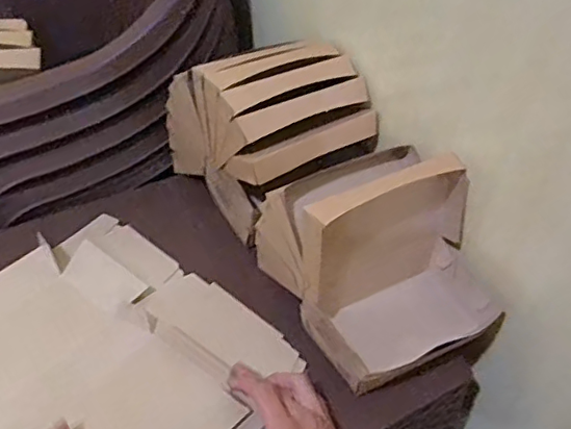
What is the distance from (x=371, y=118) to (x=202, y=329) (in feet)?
1.060

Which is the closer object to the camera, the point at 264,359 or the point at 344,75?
the point at 264,359

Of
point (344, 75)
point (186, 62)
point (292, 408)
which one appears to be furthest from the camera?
point (186, 62)

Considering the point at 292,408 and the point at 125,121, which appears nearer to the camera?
the point at 292,408

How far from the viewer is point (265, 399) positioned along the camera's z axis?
52.2cm

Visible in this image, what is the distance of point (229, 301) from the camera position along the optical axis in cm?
67.0

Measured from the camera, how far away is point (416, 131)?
0.676 m

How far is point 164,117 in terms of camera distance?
0.825 m

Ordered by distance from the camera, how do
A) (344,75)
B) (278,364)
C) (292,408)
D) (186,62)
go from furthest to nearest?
1. (186,62)
2. (344,75)
3. (278,364)
4. (292,408)

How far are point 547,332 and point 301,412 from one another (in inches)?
10.74

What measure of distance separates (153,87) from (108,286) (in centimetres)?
29.5

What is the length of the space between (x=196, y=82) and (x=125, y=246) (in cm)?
21.2

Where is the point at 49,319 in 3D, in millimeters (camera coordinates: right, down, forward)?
(-246, 109, 620)

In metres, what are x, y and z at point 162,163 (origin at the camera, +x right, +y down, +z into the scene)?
(-0.175, -0.072, 0.848)

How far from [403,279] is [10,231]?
50.4 cm

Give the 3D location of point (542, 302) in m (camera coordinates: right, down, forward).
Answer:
(0.259, 0.089, 0.601)

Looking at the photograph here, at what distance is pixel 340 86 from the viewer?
2.332ft

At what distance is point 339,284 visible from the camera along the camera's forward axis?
0.666m

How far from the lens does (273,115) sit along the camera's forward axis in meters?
0.667

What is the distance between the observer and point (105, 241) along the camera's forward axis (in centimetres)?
71.5

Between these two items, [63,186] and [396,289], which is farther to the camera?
[63,186]

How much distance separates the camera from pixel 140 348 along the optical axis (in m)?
0.608

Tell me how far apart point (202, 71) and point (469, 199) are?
0.333m
